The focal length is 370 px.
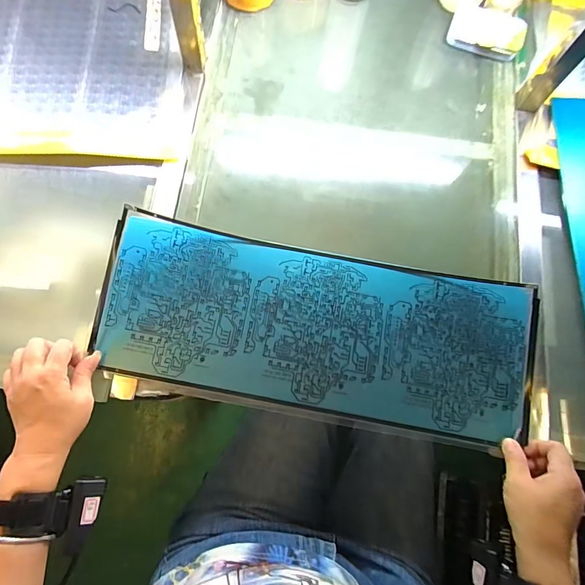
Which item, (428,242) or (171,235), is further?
(428,242)

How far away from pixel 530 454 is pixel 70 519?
0.515m

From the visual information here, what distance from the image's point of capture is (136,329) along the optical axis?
44.8 centimetres

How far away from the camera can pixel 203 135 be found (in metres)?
0.546

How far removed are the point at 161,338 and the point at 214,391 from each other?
9.4 centimetres

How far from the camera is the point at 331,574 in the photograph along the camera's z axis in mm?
397

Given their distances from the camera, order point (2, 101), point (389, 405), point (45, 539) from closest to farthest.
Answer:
1. point (45, 539)
2. point (389, 405)
3. point (2, 101)

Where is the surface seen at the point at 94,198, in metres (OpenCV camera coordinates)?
(-0.273, -0.128, 0.499)

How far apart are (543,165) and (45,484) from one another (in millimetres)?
723

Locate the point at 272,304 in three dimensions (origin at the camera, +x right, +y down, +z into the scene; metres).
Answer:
(-0.027, 0.017, 0.478)

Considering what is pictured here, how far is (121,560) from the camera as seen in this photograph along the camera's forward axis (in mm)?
932

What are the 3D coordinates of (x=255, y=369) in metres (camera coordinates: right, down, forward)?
(-0.046, 0.097, 0.452)

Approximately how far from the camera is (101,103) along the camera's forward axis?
1.715 feet

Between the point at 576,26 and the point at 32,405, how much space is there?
746 mm

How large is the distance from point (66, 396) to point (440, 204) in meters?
0.524

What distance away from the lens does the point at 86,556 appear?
2.913 feet

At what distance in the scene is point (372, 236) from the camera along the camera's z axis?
1.703ft

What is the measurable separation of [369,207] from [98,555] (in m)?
1.091

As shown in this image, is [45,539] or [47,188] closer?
[45,539]

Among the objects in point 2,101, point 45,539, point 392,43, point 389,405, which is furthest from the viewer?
point 392,43

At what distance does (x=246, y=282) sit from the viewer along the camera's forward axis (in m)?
0.483

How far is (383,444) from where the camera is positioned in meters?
0.598

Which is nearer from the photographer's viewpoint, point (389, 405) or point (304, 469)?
point (389, 405)
